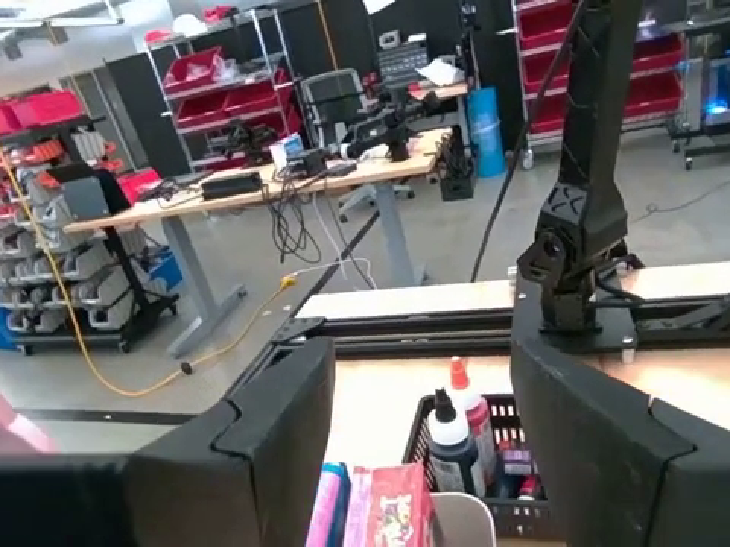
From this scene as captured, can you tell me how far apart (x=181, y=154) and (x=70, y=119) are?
2.71 meters

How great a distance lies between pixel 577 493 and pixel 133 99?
5.78 m

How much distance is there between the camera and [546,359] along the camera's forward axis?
8.9 cm

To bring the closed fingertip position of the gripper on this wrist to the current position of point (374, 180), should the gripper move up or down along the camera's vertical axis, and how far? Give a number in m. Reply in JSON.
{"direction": "up", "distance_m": 0.371}

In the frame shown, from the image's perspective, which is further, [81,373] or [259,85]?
[259,85]

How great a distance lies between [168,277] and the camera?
326.7 cm

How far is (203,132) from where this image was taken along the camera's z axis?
15.906ft

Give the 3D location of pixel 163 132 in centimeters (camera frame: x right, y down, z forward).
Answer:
(-205.6, -143.8, 509.7)

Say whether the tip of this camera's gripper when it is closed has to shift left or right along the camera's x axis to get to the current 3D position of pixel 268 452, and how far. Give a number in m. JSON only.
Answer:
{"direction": "left", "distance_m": 0.027}

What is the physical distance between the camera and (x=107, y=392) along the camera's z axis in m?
2.40

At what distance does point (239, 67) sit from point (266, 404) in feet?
16.48

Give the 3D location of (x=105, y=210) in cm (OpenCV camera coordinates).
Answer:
(-123.4, -30.1, 238.0)

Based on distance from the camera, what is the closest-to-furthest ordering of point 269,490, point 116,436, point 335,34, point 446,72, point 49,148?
point 269,490 < point 116,436 < point 49,148 < point 446,72 < point 335,34

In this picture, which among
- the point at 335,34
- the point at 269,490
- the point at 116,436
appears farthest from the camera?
the point at 335,34

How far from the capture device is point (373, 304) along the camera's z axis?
72.3 cm

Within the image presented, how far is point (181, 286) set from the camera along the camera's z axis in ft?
10.83

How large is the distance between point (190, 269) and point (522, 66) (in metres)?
2.92

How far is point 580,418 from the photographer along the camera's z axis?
2.95 inches

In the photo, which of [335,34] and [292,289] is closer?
[292,289]

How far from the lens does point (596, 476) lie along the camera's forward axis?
2.81 inches

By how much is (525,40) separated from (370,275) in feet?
7.76

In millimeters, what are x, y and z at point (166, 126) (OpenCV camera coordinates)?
(-2012, -1490, 5064)

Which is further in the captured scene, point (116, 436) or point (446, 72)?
point (446, 72)

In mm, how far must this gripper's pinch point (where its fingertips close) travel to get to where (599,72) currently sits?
369

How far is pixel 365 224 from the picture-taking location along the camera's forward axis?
361.1 cm

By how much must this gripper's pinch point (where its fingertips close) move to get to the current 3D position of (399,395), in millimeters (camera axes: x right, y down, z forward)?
(24, 113, 426)

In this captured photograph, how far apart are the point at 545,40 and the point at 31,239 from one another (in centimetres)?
373.7
